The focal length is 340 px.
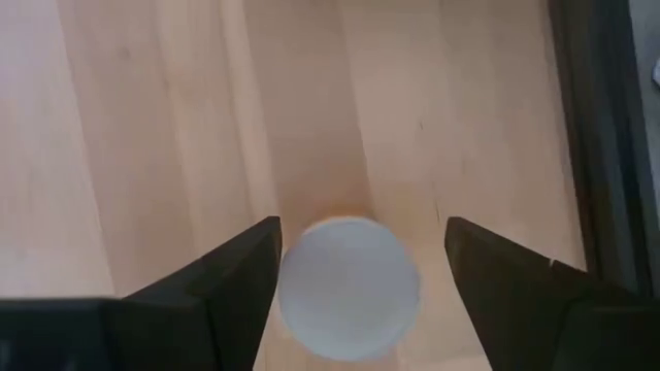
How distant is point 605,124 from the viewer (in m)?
0.144

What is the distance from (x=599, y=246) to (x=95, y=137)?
25.2 centimetres

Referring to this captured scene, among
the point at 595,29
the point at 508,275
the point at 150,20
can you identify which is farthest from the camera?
the point at 150,20

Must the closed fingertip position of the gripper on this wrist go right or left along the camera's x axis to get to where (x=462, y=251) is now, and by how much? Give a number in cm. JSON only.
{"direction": "right", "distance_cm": 2.6}

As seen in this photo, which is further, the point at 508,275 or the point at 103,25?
the point at 103,25

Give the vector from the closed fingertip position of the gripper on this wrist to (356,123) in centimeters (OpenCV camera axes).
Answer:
(0.2, -4.9, 5.5)

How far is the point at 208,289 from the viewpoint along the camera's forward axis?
0.067 m

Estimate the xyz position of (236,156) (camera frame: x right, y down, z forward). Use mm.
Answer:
(-47, -15, 168)

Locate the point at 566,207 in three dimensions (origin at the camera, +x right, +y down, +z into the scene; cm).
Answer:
(11.4, 1.0, 16.1)

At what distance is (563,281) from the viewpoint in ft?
0.208

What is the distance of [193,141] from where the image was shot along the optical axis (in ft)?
0.552

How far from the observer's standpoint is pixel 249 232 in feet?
0.327

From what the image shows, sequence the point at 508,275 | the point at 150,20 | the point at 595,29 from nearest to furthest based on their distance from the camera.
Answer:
the point at 508,275 < the point at 595,29 < the point at 150,20

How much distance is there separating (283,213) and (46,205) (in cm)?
12.4

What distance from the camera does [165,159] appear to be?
6.66 inches

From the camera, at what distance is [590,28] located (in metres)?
0.144

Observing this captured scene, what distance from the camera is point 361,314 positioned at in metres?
0.100

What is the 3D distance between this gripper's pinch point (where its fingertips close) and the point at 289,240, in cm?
6.7

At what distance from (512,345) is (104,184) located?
0.188 meters

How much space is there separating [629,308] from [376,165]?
0.121 m

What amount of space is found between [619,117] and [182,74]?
20.2cm

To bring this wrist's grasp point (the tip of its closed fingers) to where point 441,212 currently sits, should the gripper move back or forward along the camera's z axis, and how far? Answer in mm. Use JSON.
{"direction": "forward", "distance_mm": 55}

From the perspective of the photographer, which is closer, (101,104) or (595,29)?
(595,29)

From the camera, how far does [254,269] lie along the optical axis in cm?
9.0

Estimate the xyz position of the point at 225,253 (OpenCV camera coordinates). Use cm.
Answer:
(-2.6, 1.7, 8.3)

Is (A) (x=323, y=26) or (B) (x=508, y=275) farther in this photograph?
(A) (x=323, y=26)

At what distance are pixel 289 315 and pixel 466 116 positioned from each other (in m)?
0.123
